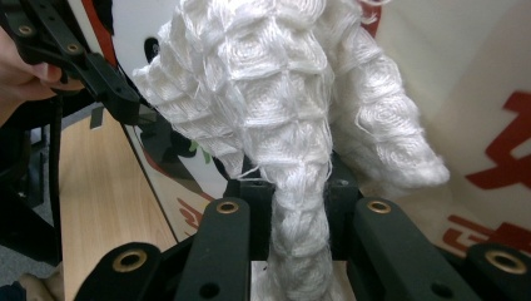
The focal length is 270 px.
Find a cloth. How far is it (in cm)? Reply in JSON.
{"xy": [301, 207], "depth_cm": 7.5}
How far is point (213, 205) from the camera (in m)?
0.072
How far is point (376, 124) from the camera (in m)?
0.081
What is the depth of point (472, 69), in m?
0.079
